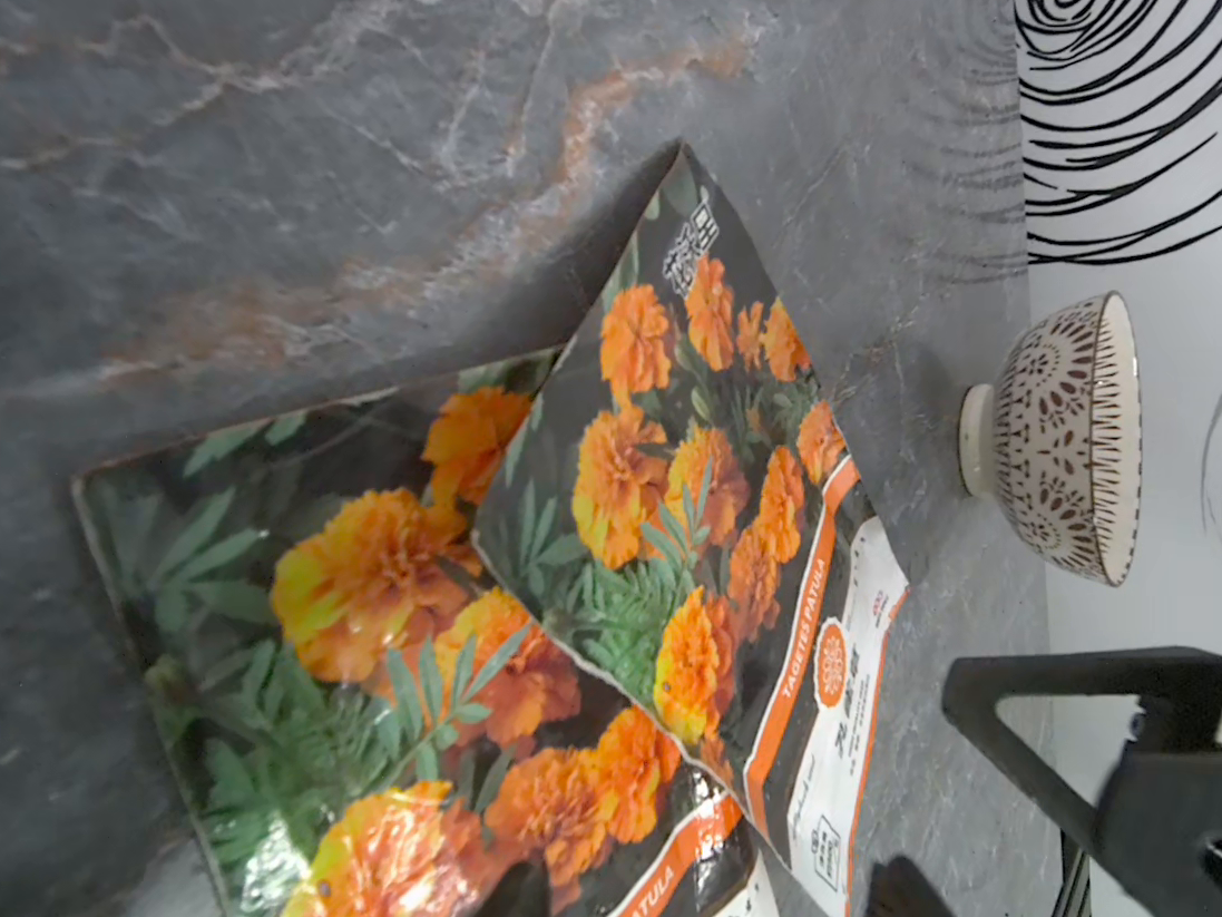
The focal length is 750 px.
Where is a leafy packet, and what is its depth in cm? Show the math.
Location: (398, 748)
Endpoints: (209, 856), (629, 702)
Span in the image = sqrt((629 - 209)**2 + (856 - 702)**2) = 447 px
Actual span ~ 7.4 cm
Distance = focal length * actual span / span in the image = 750 * 7.4 / 447 = 12.4 cm
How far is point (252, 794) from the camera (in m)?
0.103
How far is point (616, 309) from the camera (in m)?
0.147
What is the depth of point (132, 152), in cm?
9.3
